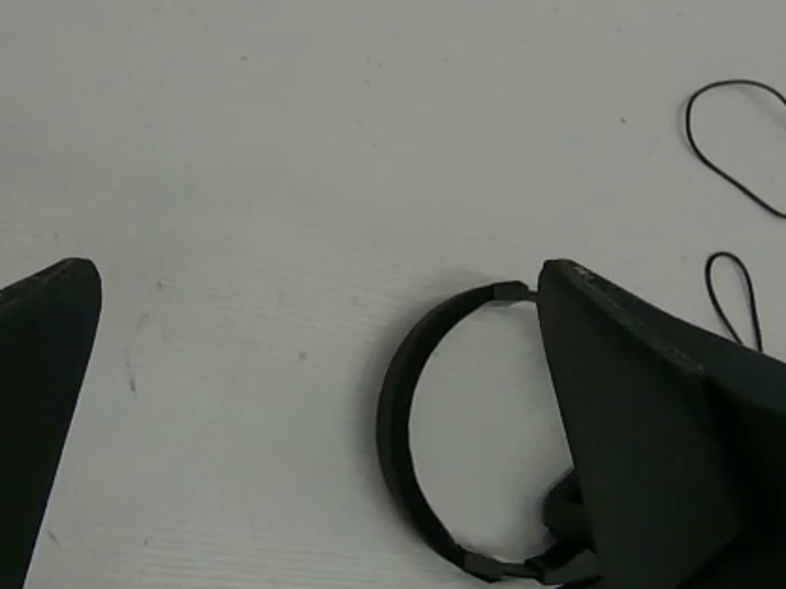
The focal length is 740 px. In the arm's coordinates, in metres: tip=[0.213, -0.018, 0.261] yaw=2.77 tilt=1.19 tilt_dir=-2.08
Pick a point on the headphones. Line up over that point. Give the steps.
Headphones: pixel (568, 567)
Spot straight below the gripper: (174, 358)
Gap right in the image ≈ 0.217 m
Gap up in the image ≈ -0.112 m
Image right, in the arm's axes = (cos(yaw), sin(yaw)) = (cos(2.77), sin(2.77)) = (-0.932, 0.363)
Image up, in the arm's axes = (-sin(yaw), cos(yaw)) = (-0.363, -0.932)
Move = gap right × image right + gap up × image up = 0.217 × (-0.932, 0.363) + (-0.112) × (-0.363, -0.932) = (-0.162, 0.183) m
New position = tip + move = (0.213, -0.018) + (-0.162, 0.183) = (0.051, 0.165) m
Distance to move = √((-0.162)² + 0.183²) = 0.244 m
Lined up to begin with (within 0.02 m)? 0.244 ≥ 0.02, so no
